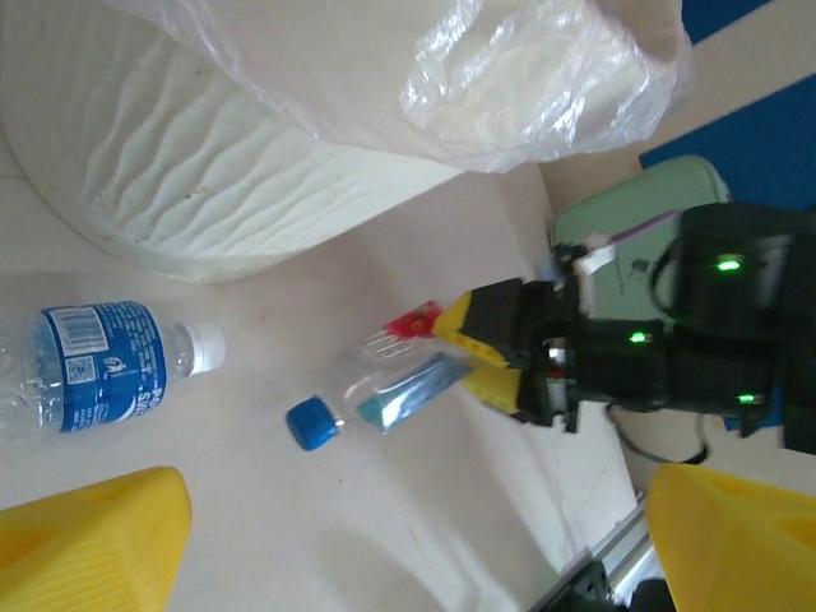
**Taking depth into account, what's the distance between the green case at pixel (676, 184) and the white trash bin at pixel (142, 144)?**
~23.8 inches.

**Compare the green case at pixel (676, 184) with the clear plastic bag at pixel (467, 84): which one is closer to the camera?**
The clear plastic bag.

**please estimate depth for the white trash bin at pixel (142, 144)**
~8.5 inches.

